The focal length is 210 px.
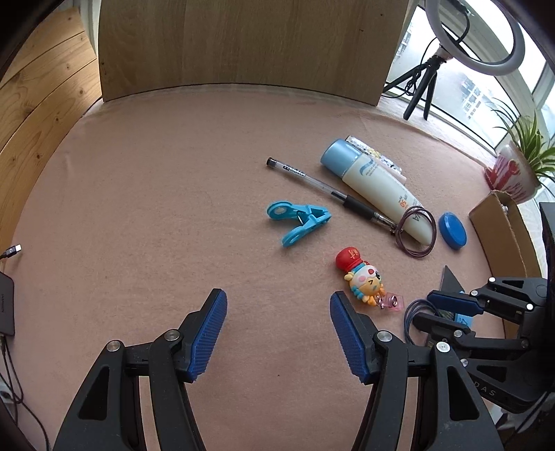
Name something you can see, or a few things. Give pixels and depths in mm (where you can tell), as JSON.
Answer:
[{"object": "cartoon figure keychain", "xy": [360, 273], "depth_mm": 144}, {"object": "ring light tripod", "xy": [427, 83]}, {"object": "potted plant", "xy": [516, 169]}, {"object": "pink felt tabletop", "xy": [156, 208], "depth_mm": 159}]

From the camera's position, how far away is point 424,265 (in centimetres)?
18.0

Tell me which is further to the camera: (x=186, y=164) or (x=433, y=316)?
(x=186, y=164)

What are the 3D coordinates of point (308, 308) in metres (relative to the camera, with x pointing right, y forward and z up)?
(0.021, 0.144, -0.052)

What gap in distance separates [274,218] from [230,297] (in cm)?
7.0

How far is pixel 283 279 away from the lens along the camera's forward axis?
0.496 ft

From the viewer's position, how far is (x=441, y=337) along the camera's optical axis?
120mm

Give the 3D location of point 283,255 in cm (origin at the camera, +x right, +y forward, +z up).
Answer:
(0.3, 16.0, -1.5)

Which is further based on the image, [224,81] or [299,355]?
[224,81]

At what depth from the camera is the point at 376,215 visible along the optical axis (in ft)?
0.606

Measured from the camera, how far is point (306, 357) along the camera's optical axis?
127mm

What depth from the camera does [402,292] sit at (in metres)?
0.162

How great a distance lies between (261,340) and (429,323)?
13.7 centimetres

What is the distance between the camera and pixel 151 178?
0.173 meters

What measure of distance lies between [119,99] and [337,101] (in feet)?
1.297

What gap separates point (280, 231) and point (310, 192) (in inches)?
2.10

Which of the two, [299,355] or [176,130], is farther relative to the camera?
[176,130]

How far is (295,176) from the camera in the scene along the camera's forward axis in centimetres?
20.1
